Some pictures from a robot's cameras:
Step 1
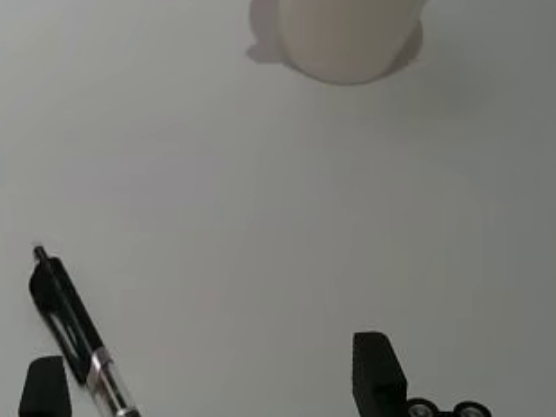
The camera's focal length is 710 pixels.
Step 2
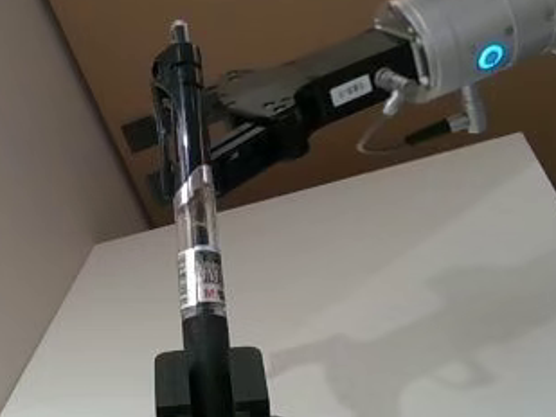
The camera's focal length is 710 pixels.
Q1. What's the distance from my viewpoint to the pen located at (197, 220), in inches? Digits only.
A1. 7

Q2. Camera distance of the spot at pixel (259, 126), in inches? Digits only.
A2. 13

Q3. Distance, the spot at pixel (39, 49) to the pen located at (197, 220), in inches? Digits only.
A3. 27

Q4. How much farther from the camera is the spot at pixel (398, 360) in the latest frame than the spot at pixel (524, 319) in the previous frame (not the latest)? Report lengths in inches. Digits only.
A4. 8

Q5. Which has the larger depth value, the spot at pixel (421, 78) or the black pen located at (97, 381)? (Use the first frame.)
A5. spot at pixel (421, 78)

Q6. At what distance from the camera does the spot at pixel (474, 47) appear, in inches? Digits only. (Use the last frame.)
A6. 14

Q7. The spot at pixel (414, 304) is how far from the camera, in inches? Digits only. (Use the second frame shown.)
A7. 22

